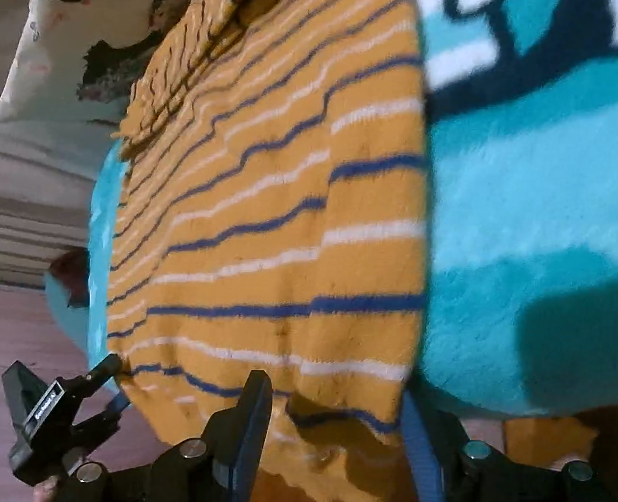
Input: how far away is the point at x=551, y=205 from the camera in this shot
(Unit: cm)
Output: approximately 8.1cm
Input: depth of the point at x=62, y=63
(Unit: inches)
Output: approximately 15.7in
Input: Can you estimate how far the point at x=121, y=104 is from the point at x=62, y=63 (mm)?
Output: approximately 179mm
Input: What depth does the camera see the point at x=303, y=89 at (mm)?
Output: approximately 161mm
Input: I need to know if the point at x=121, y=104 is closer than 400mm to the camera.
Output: nope
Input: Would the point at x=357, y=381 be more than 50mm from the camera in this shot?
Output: yep
